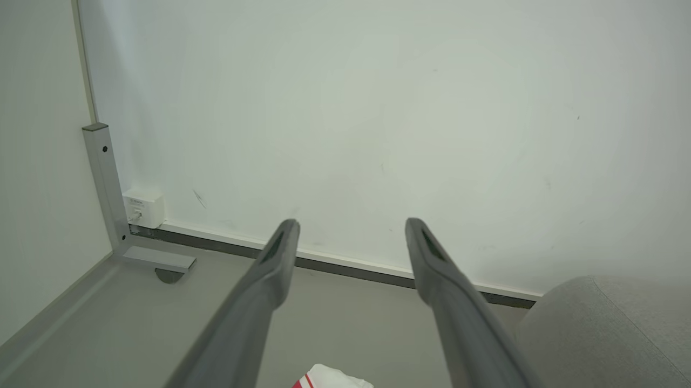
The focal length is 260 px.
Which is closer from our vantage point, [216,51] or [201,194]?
[216,51]

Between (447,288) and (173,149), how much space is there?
30.19 inches

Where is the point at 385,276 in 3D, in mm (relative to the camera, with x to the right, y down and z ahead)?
(119, 220, 828)

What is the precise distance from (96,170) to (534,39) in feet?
3.06

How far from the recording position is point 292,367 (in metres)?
0.56

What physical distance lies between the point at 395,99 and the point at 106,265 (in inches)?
31.26

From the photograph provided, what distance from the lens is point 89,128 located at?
47.1 cm

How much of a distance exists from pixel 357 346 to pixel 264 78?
2.177ft

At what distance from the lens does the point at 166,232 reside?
2.482ft

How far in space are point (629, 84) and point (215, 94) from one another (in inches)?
36.44

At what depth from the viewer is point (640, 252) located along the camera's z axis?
29.54 inches

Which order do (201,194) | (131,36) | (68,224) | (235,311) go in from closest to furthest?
(235,311)
(68,224)
(131,36)
(201,194)

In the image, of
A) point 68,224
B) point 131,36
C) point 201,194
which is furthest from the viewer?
point 201,194

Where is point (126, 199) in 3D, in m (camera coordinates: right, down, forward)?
(-0.591, -0.019, 0.676)

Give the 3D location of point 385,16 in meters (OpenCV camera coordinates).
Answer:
(0.076, -0.379, 0.510)

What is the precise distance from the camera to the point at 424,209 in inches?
28.08

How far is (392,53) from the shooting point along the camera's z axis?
1.770ft

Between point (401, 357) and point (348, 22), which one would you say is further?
point (401, 357)

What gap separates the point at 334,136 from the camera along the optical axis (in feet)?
2.05

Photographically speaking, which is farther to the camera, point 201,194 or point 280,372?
point 201,194

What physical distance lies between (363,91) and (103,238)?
67.5 cm

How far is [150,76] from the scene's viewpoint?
0.57 metres

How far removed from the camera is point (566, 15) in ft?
1.61
